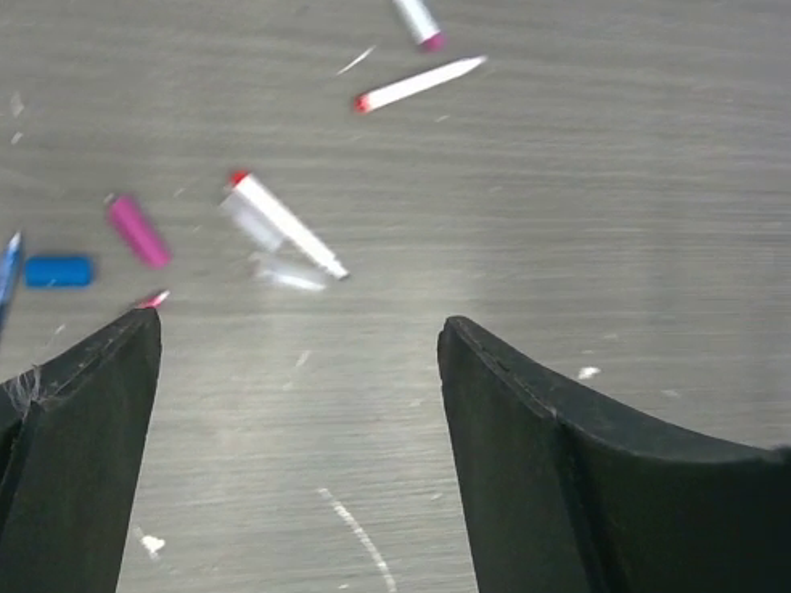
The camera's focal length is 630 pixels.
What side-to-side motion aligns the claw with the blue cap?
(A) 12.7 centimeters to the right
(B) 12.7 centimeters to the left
B

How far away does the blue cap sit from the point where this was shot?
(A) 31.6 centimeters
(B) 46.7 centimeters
A

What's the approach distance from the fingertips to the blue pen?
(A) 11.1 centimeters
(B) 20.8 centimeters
A

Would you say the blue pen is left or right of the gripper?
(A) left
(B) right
A

